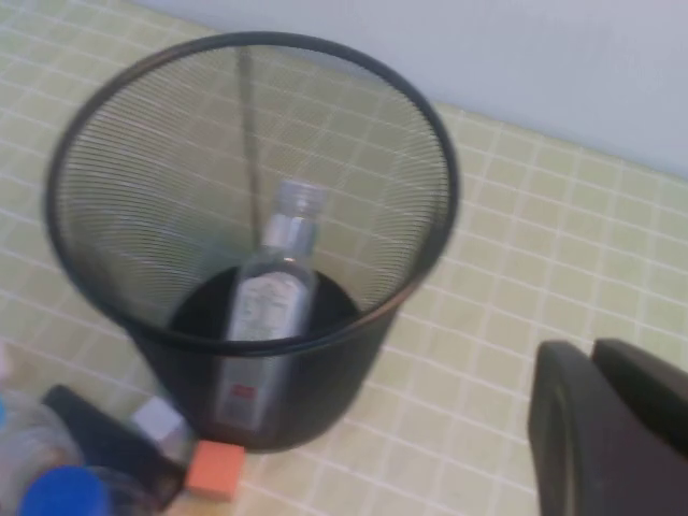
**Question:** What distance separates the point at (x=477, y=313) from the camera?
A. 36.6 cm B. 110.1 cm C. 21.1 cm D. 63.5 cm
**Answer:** D.

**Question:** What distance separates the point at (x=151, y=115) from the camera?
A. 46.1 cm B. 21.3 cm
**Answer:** A.

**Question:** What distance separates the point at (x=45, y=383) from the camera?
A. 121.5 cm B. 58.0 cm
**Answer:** B.

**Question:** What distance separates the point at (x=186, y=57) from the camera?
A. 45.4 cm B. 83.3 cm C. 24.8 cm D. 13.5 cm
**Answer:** A.

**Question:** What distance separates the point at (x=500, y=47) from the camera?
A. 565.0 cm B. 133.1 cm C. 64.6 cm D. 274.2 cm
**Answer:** C.

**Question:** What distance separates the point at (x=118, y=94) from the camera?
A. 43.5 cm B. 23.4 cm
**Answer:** A.

